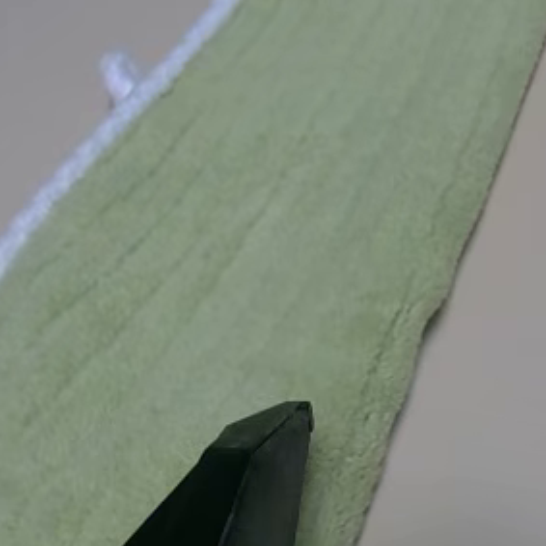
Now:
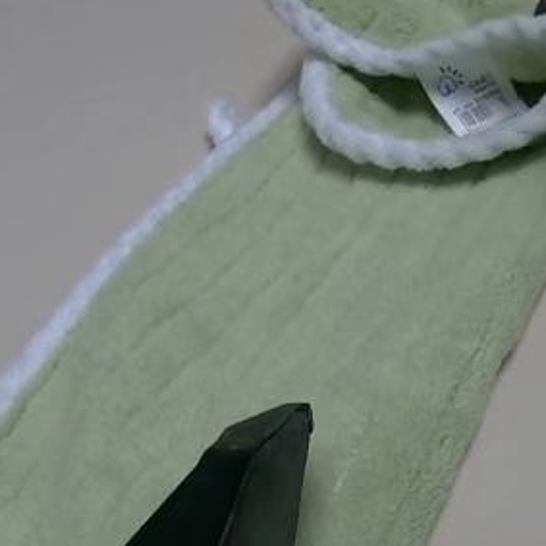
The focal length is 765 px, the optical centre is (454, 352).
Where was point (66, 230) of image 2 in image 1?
out of view
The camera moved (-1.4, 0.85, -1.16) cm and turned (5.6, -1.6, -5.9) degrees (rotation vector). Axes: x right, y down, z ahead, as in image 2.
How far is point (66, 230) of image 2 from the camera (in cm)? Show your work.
Match in image 1: out of view, so can't triangulate
Depth by eye ≈ 26.1 cm
